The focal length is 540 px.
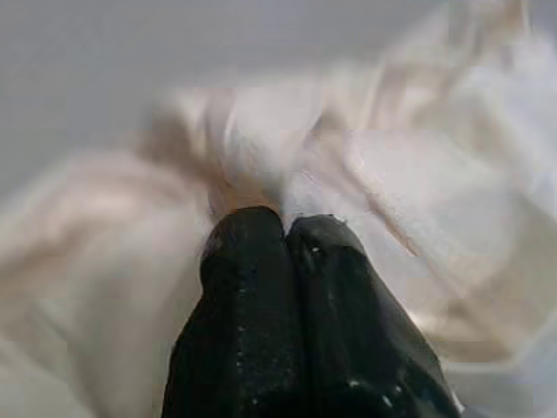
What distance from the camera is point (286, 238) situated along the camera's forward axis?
8.9cm

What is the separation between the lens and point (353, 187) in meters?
0.116

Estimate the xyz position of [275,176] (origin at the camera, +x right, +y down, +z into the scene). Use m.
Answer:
(-0.001, -0.006, 0.107)

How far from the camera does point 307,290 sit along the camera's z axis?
7.2 cm

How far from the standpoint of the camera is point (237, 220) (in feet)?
0.296

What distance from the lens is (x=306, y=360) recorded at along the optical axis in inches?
2.54

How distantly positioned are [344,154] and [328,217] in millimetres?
32

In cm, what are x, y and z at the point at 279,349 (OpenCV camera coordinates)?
(0.0, 1.7, 6.3)

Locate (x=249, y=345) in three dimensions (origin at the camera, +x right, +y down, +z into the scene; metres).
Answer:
(-0.003, 0.016, 0.063)

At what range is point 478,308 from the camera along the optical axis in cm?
10.9

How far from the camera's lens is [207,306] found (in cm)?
7.1

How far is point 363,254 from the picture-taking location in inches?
3.14

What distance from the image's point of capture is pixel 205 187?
0.119 m

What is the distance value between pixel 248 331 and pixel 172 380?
0.037 feet
